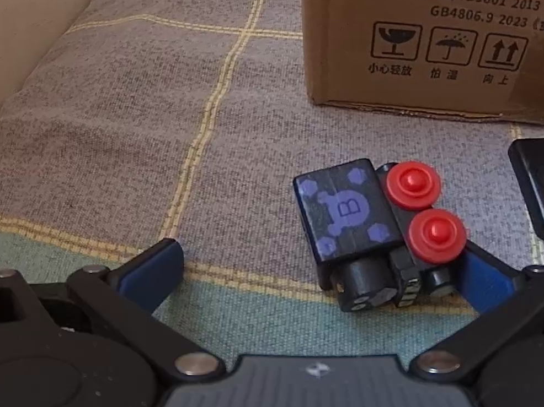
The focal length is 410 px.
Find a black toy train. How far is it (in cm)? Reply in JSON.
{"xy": [382, 244], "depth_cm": 12.7}
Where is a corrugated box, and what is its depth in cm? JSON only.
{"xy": [394, 35], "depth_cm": 16.4}
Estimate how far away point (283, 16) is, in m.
0.253
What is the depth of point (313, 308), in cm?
14.0
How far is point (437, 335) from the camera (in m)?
0.132
